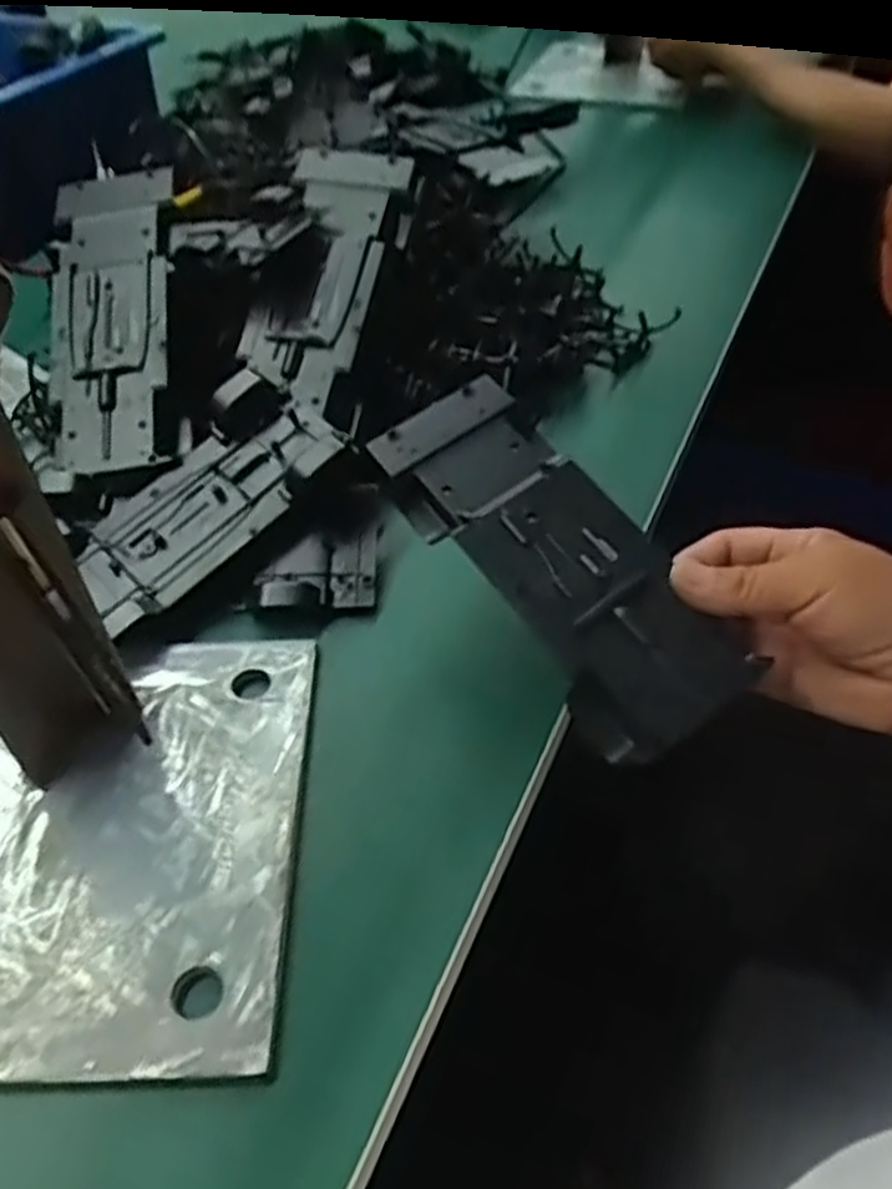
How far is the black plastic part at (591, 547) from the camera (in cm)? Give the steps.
Opposite edges: (434, 403), (700, 727)
True size ≈ 18.7 cm
Size in pixels = √((700 - 434)² + (727 - 403)²) = 419 px
Focal length ≈ 900 px
Distance from the camera = focal length × true size / size in pixels = 900 × 18.7 / 419 = 40.2 cm
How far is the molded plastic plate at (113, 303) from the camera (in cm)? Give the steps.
Opposite edges: (109, 179), (113, 473)
True size ≈ 16.8 cm
Size in pixels = √((113 - 109)² + (473 - 179)²) = 294 px
Distance from the camera = focal length × true size / size in pixels = 900 × 16.8 / 294 = 51.4 cm
